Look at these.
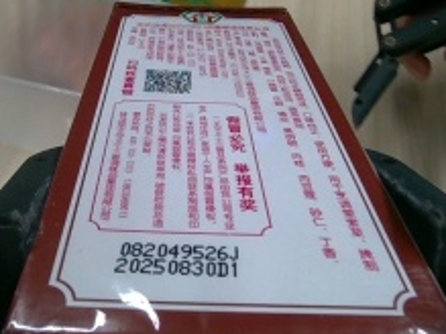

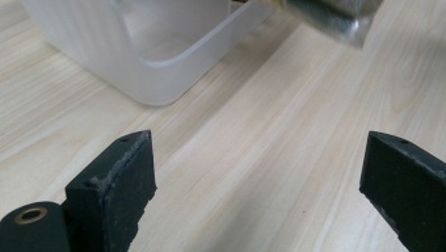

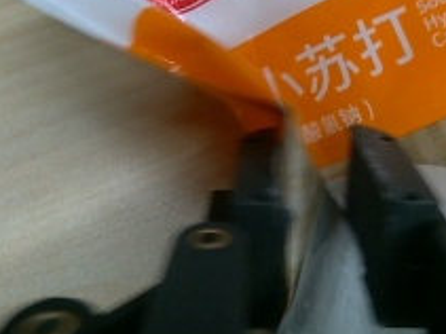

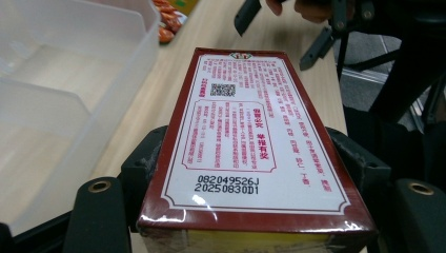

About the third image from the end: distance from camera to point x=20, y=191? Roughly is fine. That's 17 cm.
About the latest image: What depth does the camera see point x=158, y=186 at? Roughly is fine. It's roughly 6 cm from the lens.
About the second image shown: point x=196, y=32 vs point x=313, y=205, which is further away Point x=196, y=32, I'd say.
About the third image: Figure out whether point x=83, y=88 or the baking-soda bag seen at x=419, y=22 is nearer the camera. the baking-soda bag seen at x=419, y=22
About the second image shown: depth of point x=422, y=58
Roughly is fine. That's 29 cm.
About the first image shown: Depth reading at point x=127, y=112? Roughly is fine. Somewhere near 9 cm.
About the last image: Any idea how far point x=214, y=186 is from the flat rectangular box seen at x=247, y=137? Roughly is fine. I get 2 cm.
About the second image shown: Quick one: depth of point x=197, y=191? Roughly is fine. Looks like 18 cm.
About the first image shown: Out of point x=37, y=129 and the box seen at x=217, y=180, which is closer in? I'd say the box seen at x=217, y=180.
